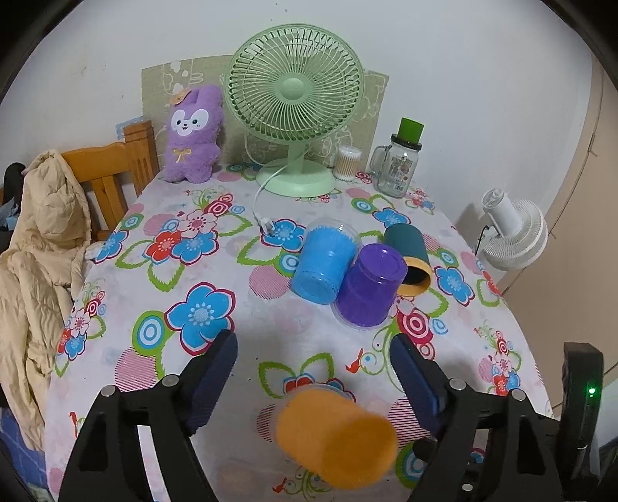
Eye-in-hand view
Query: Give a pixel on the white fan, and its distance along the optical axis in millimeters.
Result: [514, 228], 546 mm
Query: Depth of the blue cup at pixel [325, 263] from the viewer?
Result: 253 mm.
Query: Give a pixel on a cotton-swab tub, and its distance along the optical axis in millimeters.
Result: [347, 162], 502 mm
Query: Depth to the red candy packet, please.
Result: I don't see the red candy packet anywhere in the frame.
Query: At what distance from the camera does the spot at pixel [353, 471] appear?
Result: Looks like 106 mm.
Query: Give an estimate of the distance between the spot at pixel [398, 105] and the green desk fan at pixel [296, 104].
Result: Somewhere around 348 mm.
